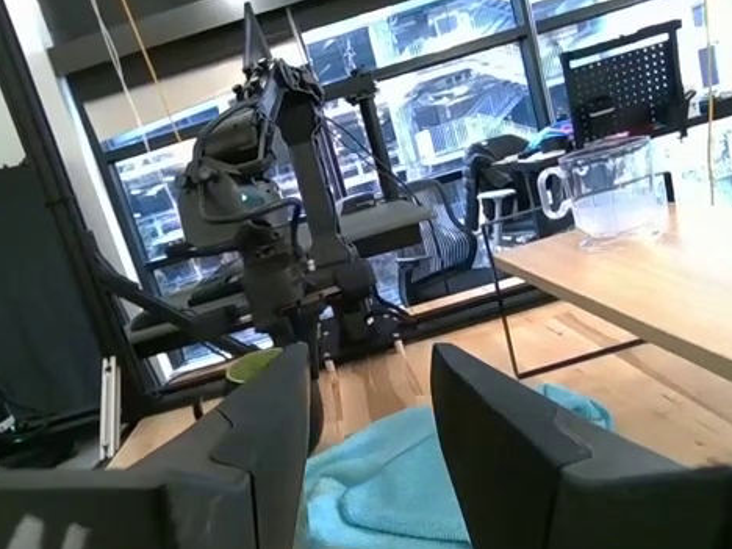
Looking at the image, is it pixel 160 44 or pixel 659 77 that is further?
pixel 160 44

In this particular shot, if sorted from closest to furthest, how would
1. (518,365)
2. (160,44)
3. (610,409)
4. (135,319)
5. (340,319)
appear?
(610,409) < (518,365) < (340,319) < (135,319) < (160,44)

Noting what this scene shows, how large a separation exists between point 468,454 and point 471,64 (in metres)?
3.873

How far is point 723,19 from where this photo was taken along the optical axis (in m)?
3.573

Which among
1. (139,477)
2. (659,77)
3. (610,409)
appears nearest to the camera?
(139,477)

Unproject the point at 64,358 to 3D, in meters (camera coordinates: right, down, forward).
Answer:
(-1.795, 0.504, 2.872)

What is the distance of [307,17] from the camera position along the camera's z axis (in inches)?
136.32

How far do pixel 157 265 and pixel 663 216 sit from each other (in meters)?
3.563

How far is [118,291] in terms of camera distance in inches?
28.86

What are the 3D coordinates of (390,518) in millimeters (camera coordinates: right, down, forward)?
(18, 189, 393)

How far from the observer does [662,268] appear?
38.6cm

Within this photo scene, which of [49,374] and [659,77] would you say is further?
[49,374]

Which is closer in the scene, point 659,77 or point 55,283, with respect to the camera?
point 659,77

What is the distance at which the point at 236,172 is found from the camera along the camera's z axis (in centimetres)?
43.6

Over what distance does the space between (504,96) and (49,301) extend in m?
3.278

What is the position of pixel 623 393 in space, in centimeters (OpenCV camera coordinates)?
(24.8, 11.5, 50.6)

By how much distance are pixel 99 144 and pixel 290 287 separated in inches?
138.96

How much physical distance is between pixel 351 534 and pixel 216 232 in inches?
10.62

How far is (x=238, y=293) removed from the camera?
1183mm

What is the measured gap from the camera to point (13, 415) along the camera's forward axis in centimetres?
78.3

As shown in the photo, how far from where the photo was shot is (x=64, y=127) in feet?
10.870

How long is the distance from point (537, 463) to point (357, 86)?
1.561 m

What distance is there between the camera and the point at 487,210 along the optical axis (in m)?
3.387
